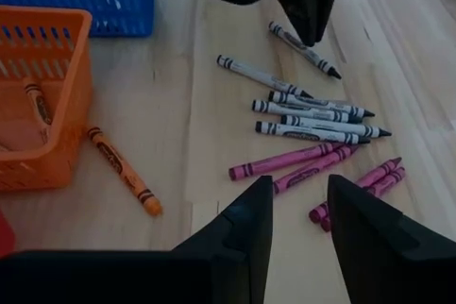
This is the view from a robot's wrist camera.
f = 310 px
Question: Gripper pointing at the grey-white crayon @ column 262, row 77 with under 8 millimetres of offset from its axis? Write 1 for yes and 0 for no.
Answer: 0

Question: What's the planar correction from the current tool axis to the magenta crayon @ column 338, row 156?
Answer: Right by 41 millimetres / down by 41 millimetres

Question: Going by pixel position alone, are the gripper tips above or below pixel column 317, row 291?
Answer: Above

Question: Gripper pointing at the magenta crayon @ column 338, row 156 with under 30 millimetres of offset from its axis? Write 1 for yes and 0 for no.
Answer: 0

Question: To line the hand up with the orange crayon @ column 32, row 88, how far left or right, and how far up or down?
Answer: Left by 179 millimetres / up by 11 millimetres

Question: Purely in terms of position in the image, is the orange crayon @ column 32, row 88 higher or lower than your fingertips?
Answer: Higher

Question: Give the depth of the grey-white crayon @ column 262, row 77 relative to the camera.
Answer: 267 millimetres

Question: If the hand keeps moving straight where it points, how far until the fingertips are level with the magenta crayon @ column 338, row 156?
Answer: 115 millimetres

